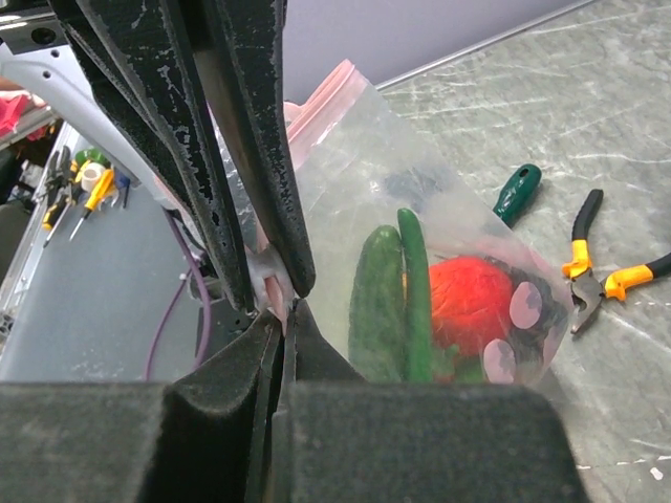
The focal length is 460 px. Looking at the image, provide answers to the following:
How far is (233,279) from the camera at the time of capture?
0.10 m

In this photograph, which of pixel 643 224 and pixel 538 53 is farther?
pixel 538 53

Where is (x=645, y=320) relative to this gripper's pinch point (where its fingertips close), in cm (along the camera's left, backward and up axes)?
(-25.5, -21.8, -3.5)

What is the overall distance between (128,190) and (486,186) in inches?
23.51

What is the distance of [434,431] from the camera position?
0.106ft

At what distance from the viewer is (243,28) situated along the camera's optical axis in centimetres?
8.3

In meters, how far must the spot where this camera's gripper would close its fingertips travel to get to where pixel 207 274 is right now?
0.45

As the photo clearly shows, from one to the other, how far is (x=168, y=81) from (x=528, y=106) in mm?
532

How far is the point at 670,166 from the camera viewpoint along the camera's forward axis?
0.43 meters

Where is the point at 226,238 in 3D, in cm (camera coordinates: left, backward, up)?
(2.4, -9.8, 0.3)

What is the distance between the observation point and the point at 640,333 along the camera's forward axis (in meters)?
0.36

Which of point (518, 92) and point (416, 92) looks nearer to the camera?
point (518, 92)

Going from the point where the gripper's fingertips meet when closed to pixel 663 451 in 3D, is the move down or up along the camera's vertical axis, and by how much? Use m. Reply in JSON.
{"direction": "down", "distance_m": 0.116}

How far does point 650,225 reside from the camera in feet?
1.33

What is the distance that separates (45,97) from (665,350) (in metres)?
0.52

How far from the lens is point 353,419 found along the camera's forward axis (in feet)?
0.11

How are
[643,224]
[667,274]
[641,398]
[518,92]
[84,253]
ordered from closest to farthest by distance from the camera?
[641,398] → [667,274] → [643,224] → [518,92] → [84,253]

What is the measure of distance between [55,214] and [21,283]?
140 millimetres

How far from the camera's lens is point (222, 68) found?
3.37 inches

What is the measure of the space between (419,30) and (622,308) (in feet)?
1.52

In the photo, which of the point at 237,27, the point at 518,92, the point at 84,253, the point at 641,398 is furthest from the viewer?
the point at 84,253

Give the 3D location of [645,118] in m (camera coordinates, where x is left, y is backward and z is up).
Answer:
(-0.304, -0.463, 0.131)

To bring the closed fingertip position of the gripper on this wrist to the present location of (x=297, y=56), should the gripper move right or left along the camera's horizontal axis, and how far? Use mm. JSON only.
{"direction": "left", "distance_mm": 42}

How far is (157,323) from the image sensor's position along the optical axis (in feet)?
1.86

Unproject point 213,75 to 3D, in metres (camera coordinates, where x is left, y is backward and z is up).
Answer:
(0.024, -0.088, 0.035)

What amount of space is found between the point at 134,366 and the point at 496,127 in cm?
51.6

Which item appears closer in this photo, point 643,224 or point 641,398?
point 641,398
